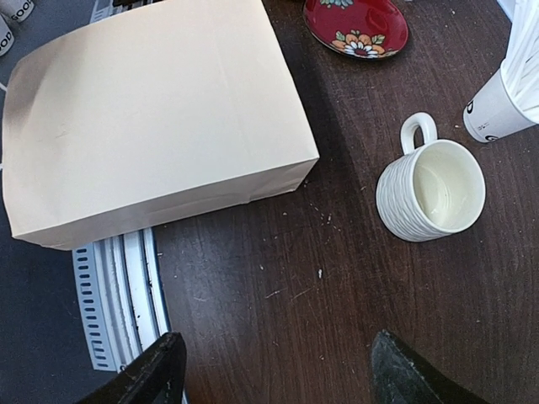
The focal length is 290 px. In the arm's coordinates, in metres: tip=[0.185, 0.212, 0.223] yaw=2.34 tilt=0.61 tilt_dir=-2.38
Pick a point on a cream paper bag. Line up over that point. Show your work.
Cream paper bag: pixel (160, 114)
Spot straight below the gripper: (277, 287)
Offset right in the picture ~ -0.092 m
Offset up in the picture ~ 0.146 m
Picture right, in the arm's axes = (cos(yaw), sin(yaw)) = (cos(2.34), sin(2.34)) = (-0.696, 0.718)
Picture up, in the arm's axes = (-sin(yaw), cos(yaw)) = (-0.718, -0.696)
Move = offset right * picture right + offset up * picture up = -0.092 * (-0.696, 0.718) + 0.146 * (-0.718, -0.696) = (-0.041, -0.168) m
Goal = tip + move = (0.185, 0.212) + (-0.041, -0.168) = (0.144, 0.044) m
Distance to move = sqrt((-0.041)**2 + (-0.168)**2) = 0.173 m
Lined up already (within 0.02 m)? 0.173 >= 0.02, so no
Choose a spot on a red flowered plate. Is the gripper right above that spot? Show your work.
Red flowered plate: pixel (358, 29)
Spot straight below the gripper: (277, 287)
Offset right in the picture ~ 0.124 m
Offset up in the picture ~ 0.344 m
Picture right, in the arm's axes = (cos(yaw), sin(yaw)) = (cos(2.34), sin(2.34)) = (-0.696, 0.718)
Picture up, in the arm's axes = (-sin(yaw), cos(yaw)) = (-0.718, -0.696)
Move = offset right * picture right + offset up * picture up = 0.124 * (-0.696, 0.718) + 0.344 * (-0.718, -0.696) = (-0.333, -0.150) m
Goal = tip + move = (0.185, 0.212) + (-0.333, -0.150) = (-0.148, 0.062) m
Distance to move = sqrt((-0.333)**2 + (-0.150)**2) = 0.365 m
Lined up (within 0.02 m)? 0.365 >= 0.02, so no
